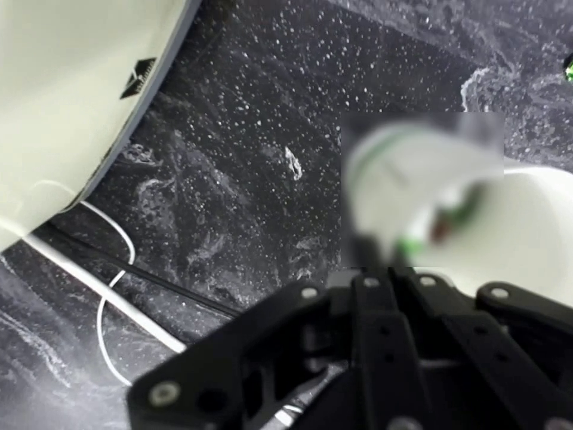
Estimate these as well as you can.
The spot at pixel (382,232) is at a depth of 17 cm.
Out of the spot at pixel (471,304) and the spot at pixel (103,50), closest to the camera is the spot at pixel (471,304).
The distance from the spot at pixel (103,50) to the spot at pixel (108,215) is 17 cm.
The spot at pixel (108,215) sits 34 cm from the camera.
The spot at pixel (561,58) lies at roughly 26 cm from the camera.
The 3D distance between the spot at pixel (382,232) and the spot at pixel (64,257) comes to 28 cm.
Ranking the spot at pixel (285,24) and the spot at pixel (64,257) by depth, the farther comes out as the spot at pixel (64,257).
